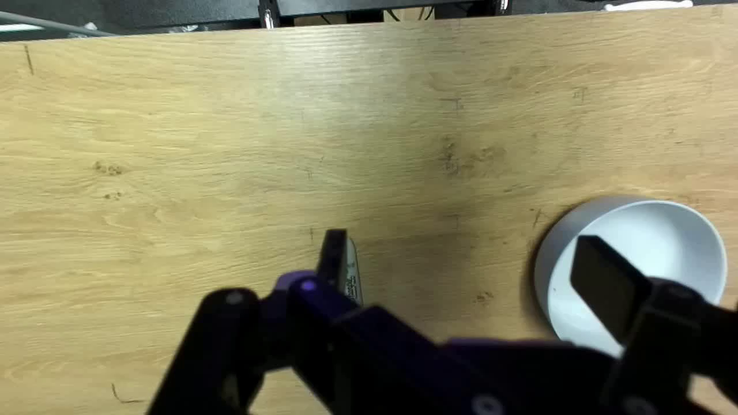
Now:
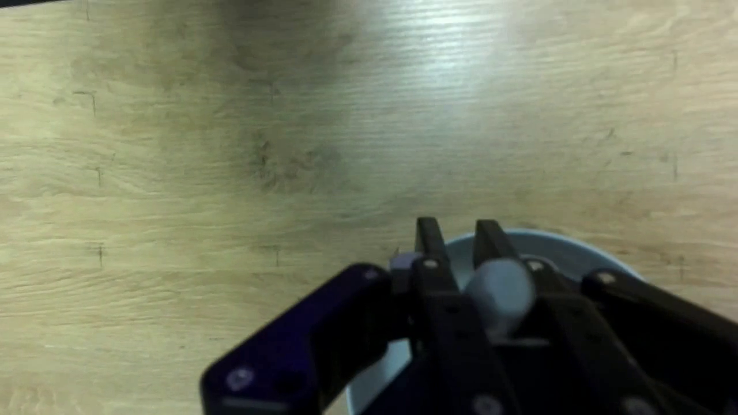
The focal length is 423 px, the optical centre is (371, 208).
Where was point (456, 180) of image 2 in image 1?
[580, 163]
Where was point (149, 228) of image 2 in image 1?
[354, 211]
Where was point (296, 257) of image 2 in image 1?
[470, 221]
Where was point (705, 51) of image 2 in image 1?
[726, 82]
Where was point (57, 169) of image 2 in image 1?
[268, 171]
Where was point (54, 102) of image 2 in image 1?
[262, 117]
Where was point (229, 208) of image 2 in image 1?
[421, 192]
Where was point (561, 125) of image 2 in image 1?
[645, 127]
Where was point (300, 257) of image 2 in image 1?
[473, 221]
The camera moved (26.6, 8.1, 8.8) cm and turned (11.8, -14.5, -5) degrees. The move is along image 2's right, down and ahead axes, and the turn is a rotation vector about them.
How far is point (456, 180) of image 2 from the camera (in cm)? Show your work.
Same point in image 1: (580, 163)
Lens distortion: small
Corrected for the turn = (580, 163) rotated by (-11.8, 14.5, 5) degrees = (737, 278)
Shift in x = 737 - 456 = 281 px
Pixels from centre = 737 - 371 = 366 px
Depth = (focal length * move right - pixels from centre * move ahead) / shift = (423 * 26.6 - 366 * 8.8) / 281 = (11251.8 - 3220.8) / 281 = 8031 / 281 = 28.6 cm
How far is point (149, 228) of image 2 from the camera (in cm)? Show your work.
Same point in image 1: (354, 211)
Lens distortion: small
Corrected for the turn = (354, 211) rotated by (-11.8, 14.5, 5) degrees = (459, 304)
Shift in x = 459 - 149 = 310 px
Pixels from centre = 459 - 371 = 88 px
Depth = (focal length * move right - pixels from centre * move ahead) / shift = (423 * 26.6 - 88 * 8.8) / 310 = (11251.8 - 774.4) / 310 = 10477.4 / 310 = 33.8 cm
